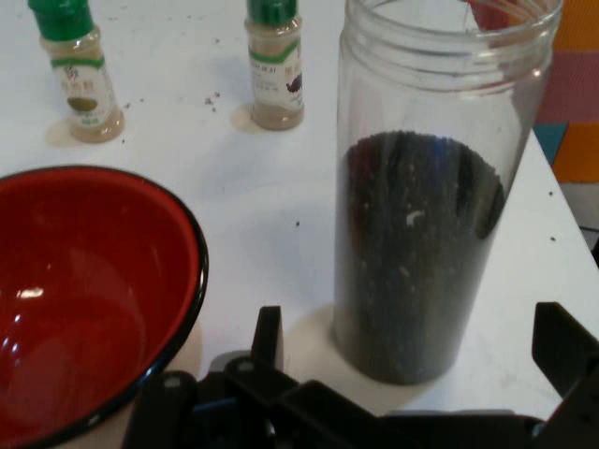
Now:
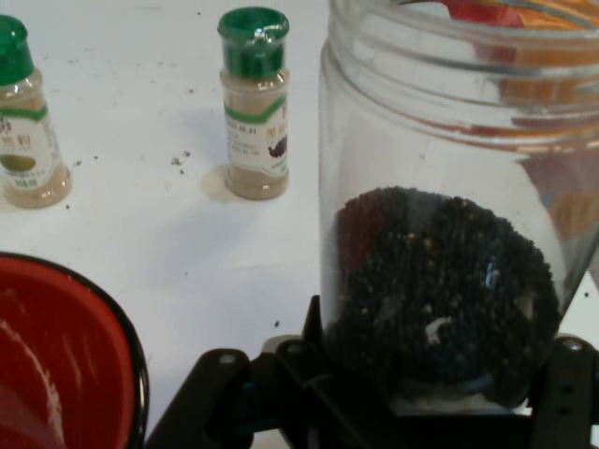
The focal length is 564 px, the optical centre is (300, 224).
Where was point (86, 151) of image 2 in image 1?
[133, 94]
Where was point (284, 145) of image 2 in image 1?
[300, 82]
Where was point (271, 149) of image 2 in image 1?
[289, 85]
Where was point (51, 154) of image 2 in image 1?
[108, 97]
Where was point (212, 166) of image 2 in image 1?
[240, 104]
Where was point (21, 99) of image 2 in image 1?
[84, 51]
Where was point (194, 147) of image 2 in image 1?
[222, 88]
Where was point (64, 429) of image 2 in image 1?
[142, 296]
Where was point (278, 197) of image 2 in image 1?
[296, 127]
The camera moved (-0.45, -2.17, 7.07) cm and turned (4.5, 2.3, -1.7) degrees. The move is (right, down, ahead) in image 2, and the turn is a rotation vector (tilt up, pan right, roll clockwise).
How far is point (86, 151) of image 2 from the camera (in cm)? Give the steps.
Same point in image 1: (133, 94)
Lens distortion: small
Corrected for the turn = (133, 94) rotated by (-4.5, -2.3, 1.7) degrees = (114, 133)
Shift in x = 114 − 86 = 28 px
Pixels from centre = 114 − 300 = -186 px
Depth = (focal length × move right − pixels from centre × move ahead) / shift = (564 × (-0.45) − (-186) × 7.07) / 28 = (-253.8 − (-1315.02)) / 28 = 1061.22 / 28 = 37.9 cm
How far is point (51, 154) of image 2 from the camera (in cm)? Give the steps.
Same point in image 1: (108, 97)
Lens distortion: small
Corrected for the turn = (108, 97) rotated by (-4.5, -2.3, 1.7) degrees = (89, 135)
Shift in x = 89 − 51 = 38 px
Pixels from centre = 89 − 300 = -211 px
Depth = (focal length × move right − pixels from centre × move ahead) / shift = (564 × (-0.45) − (-211) × 7.07) / 38 = (-253.8 − (-1491.77)) / 38 = 1237.97 / 38 = 32.6 cm
